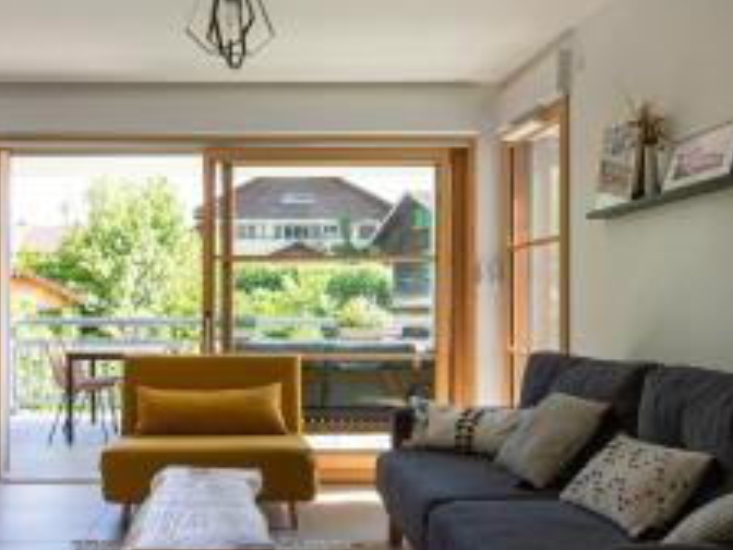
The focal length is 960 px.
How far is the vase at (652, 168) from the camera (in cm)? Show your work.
Edge pixels: (654, 146), (651, 197)
Actual size ≈ 20.8 cm
Apparent size = √((654 - 651)² + (197 - 146)²) = 51 px
Distance from the camera = focal length · actual size / apparent size = 960 · 20.8 / 51 = 391.5 cm
